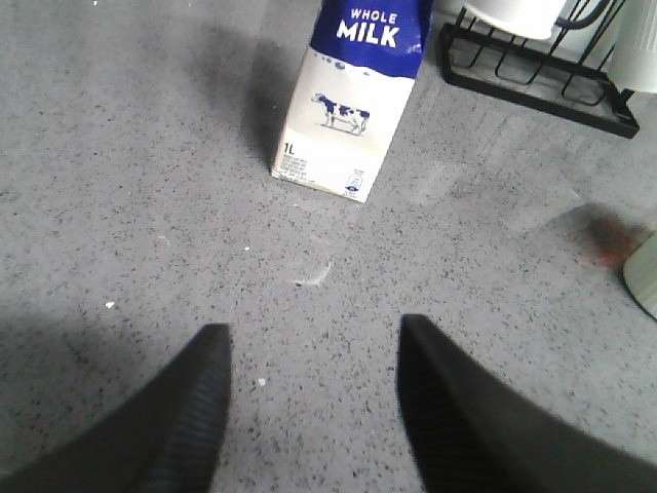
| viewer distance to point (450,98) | 21 in |
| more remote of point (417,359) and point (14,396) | Point (14,396) |
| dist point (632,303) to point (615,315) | 1 in |
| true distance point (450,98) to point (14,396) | 18 in |
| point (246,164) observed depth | 15 in |
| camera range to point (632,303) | 15 in |
